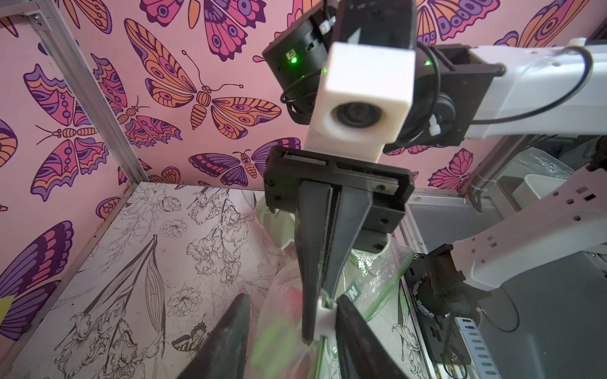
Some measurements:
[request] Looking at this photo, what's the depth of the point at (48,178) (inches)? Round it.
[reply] 17 inches
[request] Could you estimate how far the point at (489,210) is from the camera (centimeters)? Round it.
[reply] 64 centimeters
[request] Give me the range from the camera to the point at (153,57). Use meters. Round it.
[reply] 0.44 meters
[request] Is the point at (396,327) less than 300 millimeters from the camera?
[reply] No
